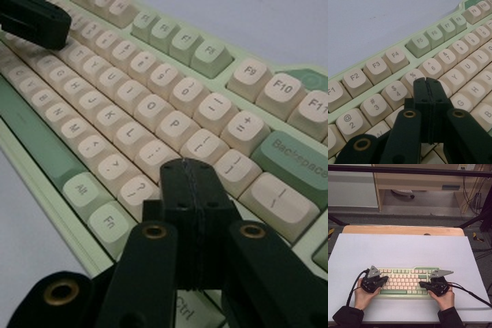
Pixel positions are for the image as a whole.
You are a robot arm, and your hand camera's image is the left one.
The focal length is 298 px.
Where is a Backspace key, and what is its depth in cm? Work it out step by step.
Position in the image: (299, 167)
Opposite edges: (289, 183), (313, 149)
Size in pixels = sqrt((313 - 289)^2 + (183 - 149)^2) = 42 px
Real size ≈ 1.8 cm
Depth = focal length * real size / size in pixels = 298 * 1.8 / 42 = 12.8 cm
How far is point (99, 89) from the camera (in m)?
0.18
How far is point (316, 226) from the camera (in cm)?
11.6
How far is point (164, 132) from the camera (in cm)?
15.1
